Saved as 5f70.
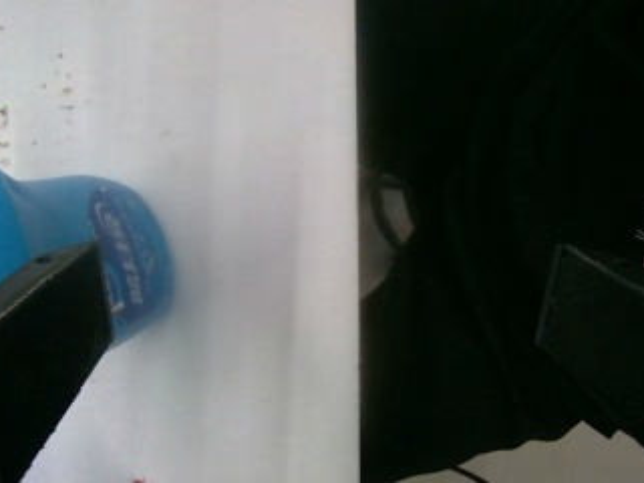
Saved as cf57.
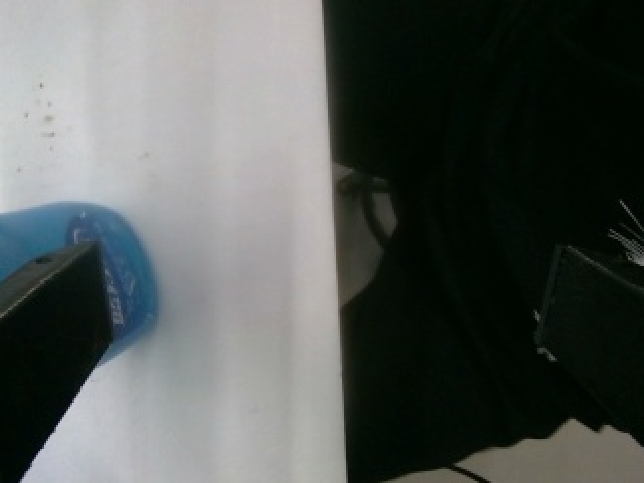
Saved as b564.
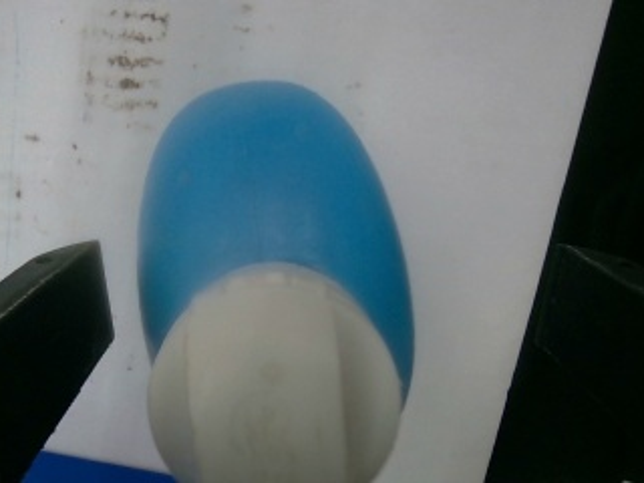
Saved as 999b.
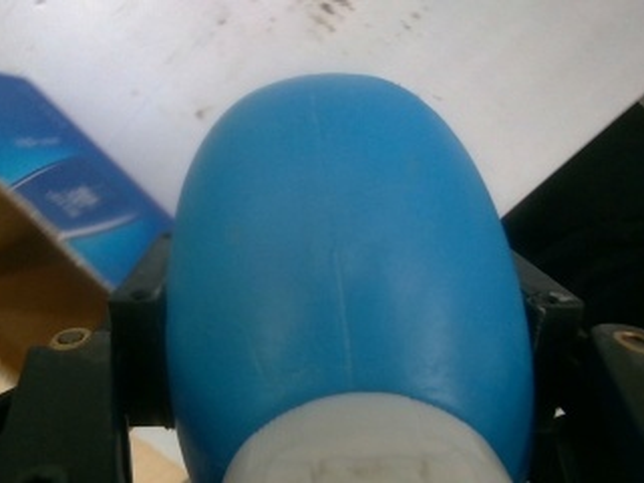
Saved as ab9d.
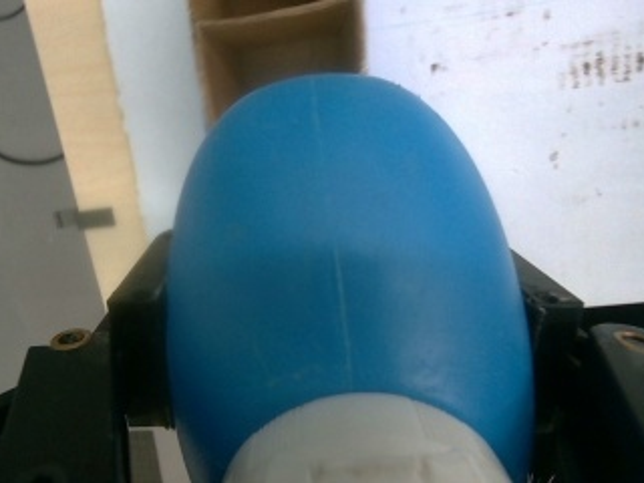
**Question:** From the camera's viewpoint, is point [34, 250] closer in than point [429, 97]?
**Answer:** no

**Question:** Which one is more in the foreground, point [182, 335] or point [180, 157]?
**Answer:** point [182, 335]

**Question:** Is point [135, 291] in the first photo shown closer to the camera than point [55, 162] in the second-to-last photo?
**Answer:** yes

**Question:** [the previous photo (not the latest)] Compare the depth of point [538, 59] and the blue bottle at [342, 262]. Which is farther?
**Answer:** point [538, 59]

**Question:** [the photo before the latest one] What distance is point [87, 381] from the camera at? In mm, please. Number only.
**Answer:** 60

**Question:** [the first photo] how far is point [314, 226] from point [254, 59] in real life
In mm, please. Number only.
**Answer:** 113

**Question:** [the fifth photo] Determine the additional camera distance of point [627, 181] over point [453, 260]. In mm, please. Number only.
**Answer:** 378

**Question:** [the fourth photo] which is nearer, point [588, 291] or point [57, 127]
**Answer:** point [57, 127]

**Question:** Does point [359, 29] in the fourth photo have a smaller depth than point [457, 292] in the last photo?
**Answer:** no

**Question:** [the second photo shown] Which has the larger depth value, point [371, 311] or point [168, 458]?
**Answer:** point [371, 311]

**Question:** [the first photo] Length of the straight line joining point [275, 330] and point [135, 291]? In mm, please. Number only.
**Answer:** 100

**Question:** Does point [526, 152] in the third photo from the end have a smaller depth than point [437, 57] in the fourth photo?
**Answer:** yes

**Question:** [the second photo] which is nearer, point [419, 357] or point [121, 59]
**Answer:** point [121, 59]

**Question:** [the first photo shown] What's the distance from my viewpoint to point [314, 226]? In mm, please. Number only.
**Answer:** 282

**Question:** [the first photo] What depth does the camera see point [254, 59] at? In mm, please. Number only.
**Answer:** 274

